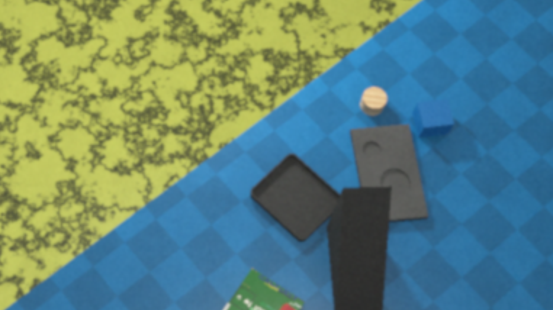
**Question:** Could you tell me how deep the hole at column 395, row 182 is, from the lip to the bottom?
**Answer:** 4 millimeters

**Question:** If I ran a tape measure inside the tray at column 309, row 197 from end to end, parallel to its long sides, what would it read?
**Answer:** 91 millimeters

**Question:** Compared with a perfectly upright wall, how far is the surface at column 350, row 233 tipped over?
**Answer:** 44°

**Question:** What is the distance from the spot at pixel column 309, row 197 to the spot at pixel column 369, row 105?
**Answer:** 150 millimeters

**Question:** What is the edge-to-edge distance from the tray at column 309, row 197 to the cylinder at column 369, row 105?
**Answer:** 115 millimeters

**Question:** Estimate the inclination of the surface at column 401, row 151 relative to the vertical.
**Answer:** 90°

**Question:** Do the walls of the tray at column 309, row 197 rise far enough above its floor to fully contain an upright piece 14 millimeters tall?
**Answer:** No

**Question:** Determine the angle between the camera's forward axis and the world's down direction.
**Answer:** 24°

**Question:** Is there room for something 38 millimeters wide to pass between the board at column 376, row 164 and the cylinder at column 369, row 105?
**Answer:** No

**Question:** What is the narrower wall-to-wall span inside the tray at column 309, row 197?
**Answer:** 78 millimeters

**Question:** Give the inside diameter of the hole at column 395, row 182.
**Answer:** 39 millimeters

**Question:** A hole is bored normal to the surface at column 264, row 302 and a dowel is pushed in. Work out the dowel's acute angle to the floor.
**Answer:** 90°

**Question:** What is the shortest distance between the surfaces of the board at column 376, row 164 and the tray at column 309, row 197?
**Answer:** 26 millimeters

